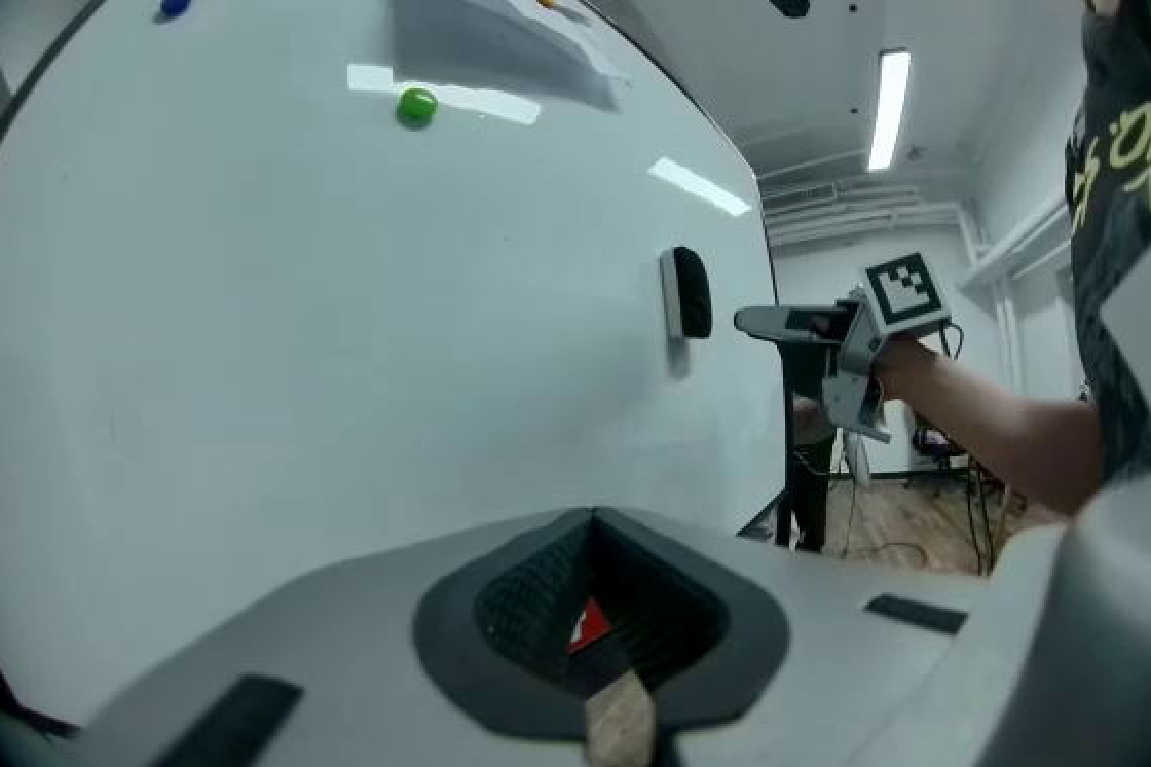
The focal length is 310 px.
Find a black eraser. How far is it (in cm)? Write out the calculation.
Location: (693, 295)
Opposite edges: (681, 246), (691, 341)
Apparent span = √((691 - 681)² + (341 - 246)²) = 96 px
True span ≈ 11.3 cm
Depth = focal length × true span / apparent span = 310 × 11.3 / 96 = 36.5 cm
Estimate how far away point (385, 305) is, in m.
0.17
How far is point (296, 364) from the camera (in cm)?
13.2
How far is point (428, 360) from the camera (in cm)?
18.2
